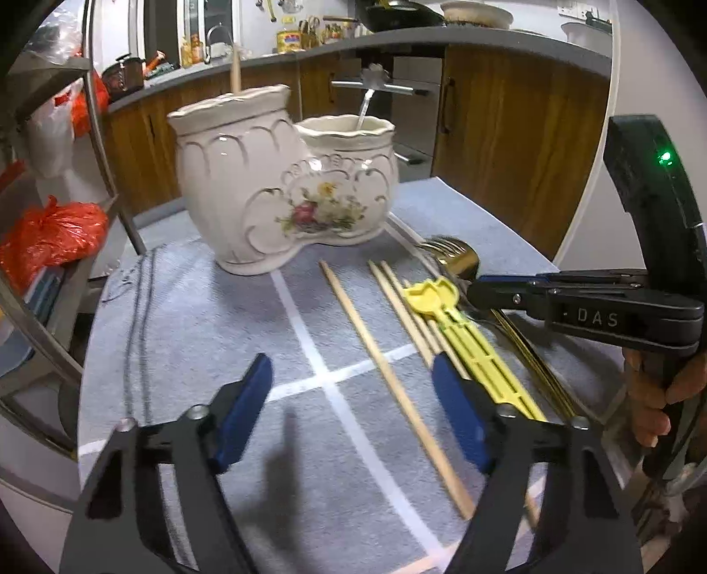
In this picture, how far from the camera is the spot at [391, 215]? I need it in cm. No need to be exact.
27 cm
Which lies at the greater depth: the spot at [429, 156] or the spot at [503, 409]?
The spot at [429, 156]
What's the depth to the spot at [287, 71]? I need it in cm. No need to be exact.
110 cm
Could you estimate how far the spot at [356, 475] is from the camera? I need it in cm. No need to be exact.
11 cm
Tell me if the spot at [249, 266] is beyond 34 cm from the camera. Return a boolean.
False
